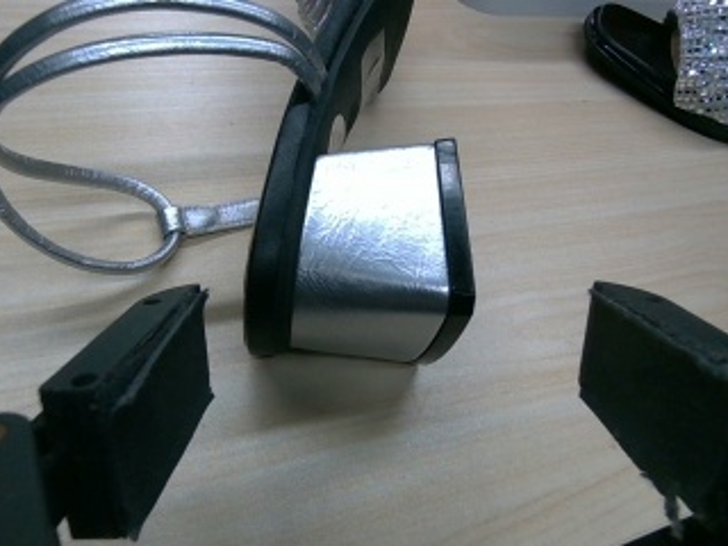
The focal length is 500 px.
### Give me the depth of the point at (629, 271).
About 20.2 cm.

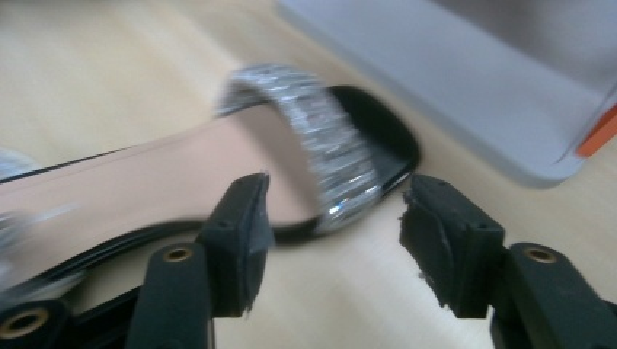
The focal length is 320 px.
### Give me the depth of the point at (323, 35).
About 22.7 cm.

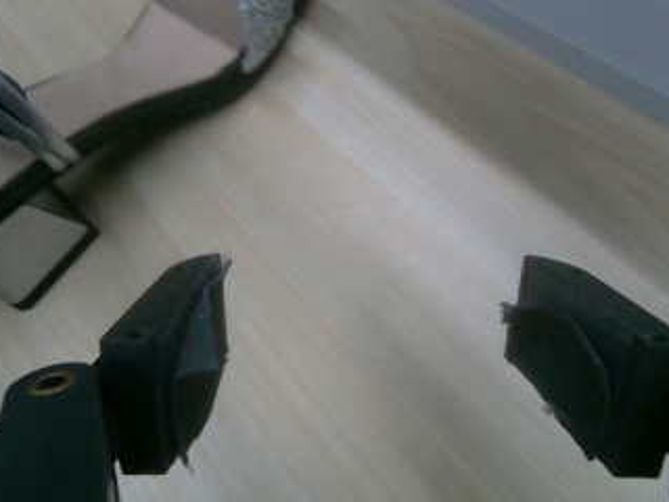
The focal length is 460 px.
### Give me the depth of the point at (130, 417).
About 6.7 cm.

